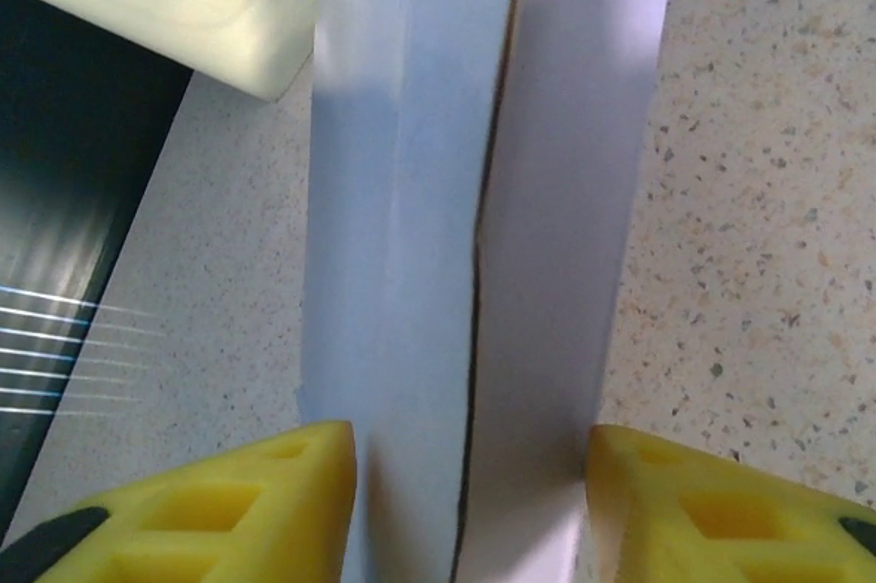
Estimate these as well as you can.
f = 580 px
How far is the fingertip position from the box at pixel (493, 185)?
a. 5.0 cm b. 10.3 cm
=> a
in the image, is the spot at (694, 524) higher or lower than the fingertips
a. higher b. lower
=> b
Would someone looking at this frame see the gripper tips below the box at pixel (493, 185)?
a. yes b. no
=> a
